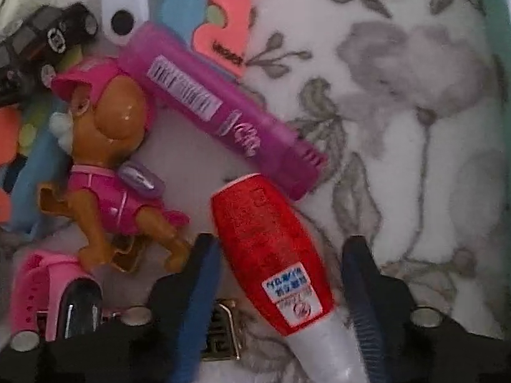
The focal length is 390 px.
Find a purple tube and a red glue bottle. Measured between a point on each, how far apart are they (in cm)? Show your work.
Purple tube: pixel (153, 57), depth ≈ 12.0 cm
Red glue bottle: pixel (275, 262), depth ≈ 10.9 cm
Difference in the image plane ≈ 7.5 cm
Depth difference = 12.0 - 10.9 = 1.1 cm
Distance = √(difference in the image plane² + depth difference²) = √(7.5² + 1.1²) = 7.6 cm
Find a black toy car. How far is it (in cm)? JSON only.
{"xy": [15, 65], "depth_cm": 11.9}
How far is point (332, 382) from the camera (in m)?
0.109
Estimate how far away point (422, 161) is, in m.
0.140
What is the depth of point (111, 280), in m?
0.133
